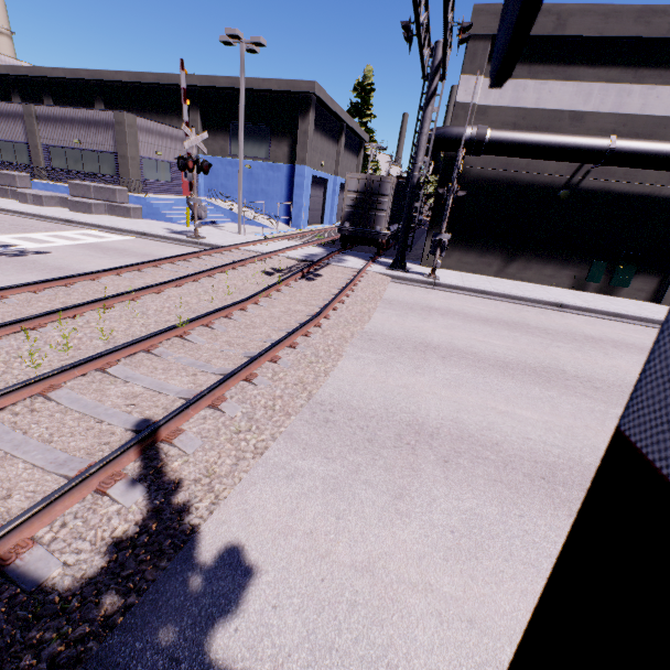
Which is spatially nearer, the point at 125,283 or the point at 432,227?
the point at 125,283

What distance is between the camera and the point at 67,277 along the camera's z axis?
30.4ft

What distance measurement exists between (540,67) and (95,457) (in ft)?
67.3

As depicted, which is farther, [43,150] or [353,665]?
[43,150]

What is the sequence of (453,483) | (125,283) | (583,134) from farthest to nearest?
(583,134)
(125,283)
(453,483)

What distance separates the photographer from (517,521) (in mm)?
4021

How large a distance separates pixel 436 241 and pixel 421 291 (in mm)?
2701

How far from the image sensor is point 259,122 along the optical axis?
96.5 ft

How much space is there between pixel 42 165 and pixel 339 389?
108ft

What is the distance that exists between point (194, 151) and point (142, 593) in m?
18.8

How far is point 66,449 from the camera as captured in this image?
3.96 meters

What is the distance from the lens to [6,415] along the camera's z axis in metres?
4.31

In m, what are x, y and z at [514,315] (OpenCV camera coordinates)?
(6.36, -0.69, 12.63)

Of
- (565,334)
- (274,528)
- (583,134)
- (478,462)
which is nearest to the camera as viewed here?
(274,528)

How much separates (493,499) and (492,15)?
19.2m

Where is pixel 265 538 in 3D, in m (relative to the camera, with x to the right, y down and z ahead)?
(-0.69, 2.00, 3.43)

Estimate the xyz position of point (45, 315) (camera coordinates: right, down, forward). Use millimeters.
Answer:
(-5673, -381, 6848)

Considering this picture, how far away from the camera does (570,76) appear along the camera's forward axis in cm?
1507

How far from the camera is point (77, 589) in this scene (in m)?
2.68

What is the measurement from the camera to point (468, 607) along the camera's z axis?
10.1ft

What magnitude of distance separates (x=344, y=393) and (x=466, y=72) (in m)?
16.8

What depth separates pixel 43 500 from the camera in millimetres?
3010

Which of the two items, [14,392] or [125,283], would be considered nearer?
[14,392]
